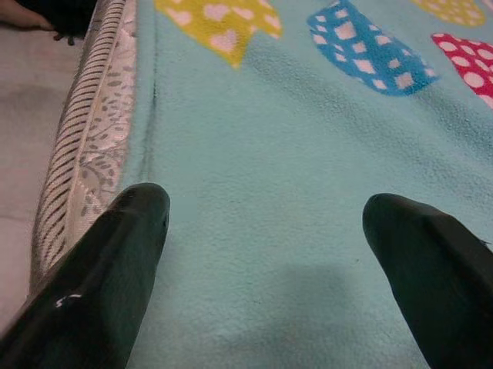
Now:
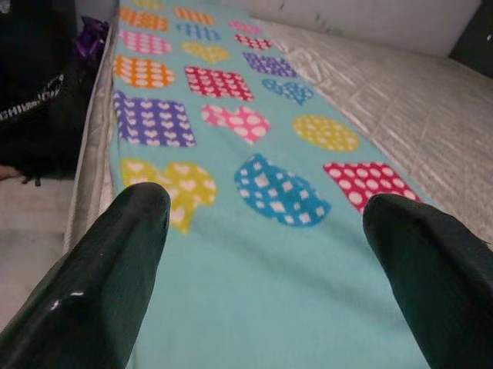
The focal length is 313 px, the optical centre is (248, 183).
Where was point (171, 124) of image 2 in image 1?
out of view
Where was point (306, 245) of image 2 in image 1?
[405, 121]
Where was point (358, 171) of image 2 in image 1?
[480, 51]
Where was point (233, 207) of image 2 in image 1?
[303, 52]
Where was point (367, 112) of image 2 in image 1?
out of view
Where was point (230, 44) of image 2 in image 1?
out of view
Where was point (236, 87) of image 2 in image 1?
out of view
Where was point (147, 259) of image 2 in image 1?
on the gripper
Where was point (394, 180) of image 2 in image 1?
out of view
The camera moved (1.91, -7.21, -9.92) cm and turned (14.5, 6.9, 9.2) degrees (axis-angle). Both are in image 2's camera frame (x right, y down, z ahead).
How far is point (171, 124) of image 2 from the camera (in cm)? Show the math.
Same point in image 1: out of view, so can't triangulate
Depth ≈ 49.4 cm
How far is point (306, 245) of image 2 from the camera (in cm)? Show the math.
Same point in image 1: (405, 121)
Lens distortion: small
Without the rotation = (405, 121) rotated by (-14.5, -6.9, -9.2) degrees = (352, 182)
Shift in y = 182 − 245 = -63 px
Pixels from centre = 182 − 183 = -1 px
Depth = (focal length × move down − pixels from centre × move ahead) / shift = (313 × (-7.21) − (-1) × (-9.92)) / (-63) = (-2256.73 − 9.92) / (-63) = -2266.65 / (-63) = 36.0 cm
